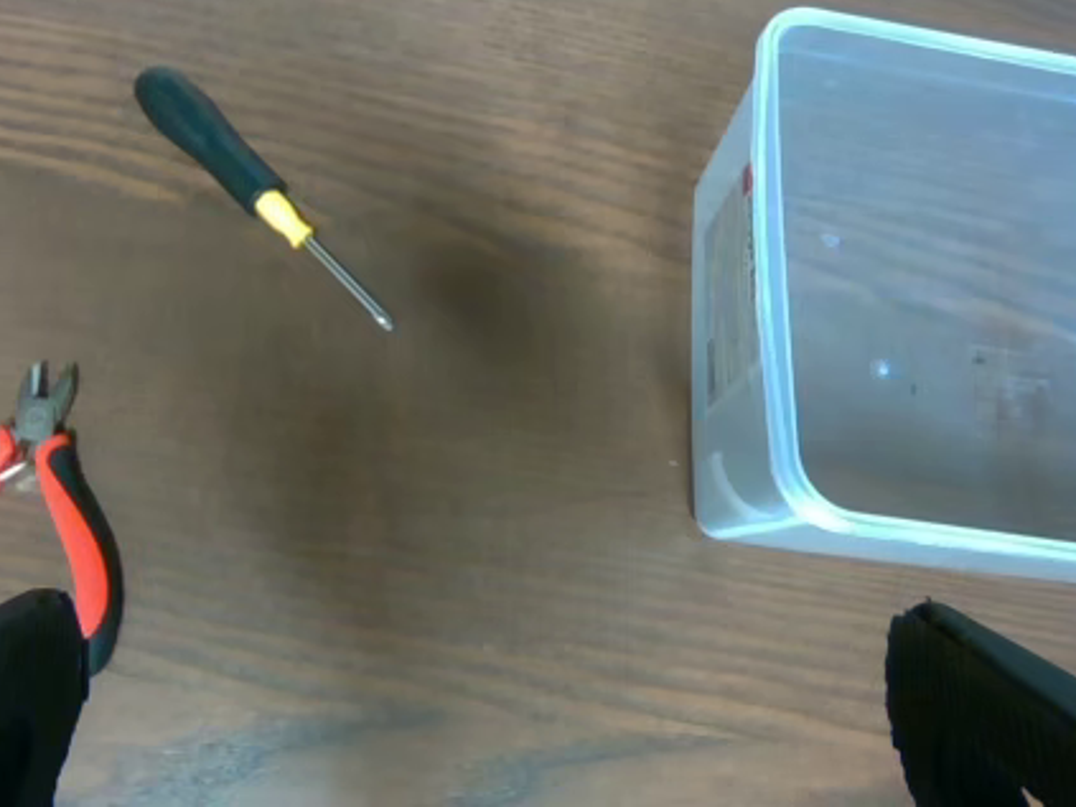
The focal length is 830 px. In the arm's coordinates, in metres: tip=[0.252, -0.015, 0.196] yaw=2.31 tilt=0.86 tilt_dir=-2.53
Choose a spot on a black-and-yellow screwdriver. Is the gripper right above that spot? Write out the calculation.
Black-and-yellow screwdriver: pixel (174, 103)
Spot straight below the gripper: (394, 678)
Error right in the picture ≈ -0.105 m
Error up in the picture ≈ 0.222 m
Picture right, in the arm's axes = (cos(yaw), sin(yaw)) = (cos(2.31), sin(2.31)) = (-0.674, 0.739)
Picture up, in the arm's axes = (-sin(yaw), cos(yaw)) = (-0.739, -0.674)
Move = error right * picture right + error up * picture up = -0.105 * (-0.674, 0.739) + 0.222 * (-0.739, -0.674) = (-0.093, -0.227) m
New position = tip + move = (0.252, -0.015) + (-0.093, -0.227) = (0.159, -0.242) m
Length of the move = sqrt((-0.093)^2 + (-0.227)^2) = 0.245 m
Lined up (within 0.02 m)? 0.245 >= 0.02, so no
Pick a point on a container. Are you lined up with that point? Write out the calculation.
Container: pixel (995, 212)
Spot straight below the gripper: (394, 678)
Error right in the picture ≈ 0.273 m
Error up in the picture ≈ 0.211 m
Picture right, in the arm's axes = (cos(yaw), sin(yaw)) = (cos(2.31), sin(2.31)) = (-0.674, 0.739)
Picture up, in the arm's axes = (-sin(yaw), cos(yaw)) = (-0.739, -0.674)
Move = error right * picture right + error up * picture up = 0.273 * (-0.674, 0.739) + 0.211 * (-0.739, -0.674) = (-0.340, 0.060) m
New position = tip + move = (0.252, -0.015) + (-0.340, 0.060) = (-0.088, 0.045) m
Length of the move = sqrt((-0.340)^2 + 0.060^2) = 0.345 m
Lined up (within 0.02 m)? 0.345 >= 0.02, so no
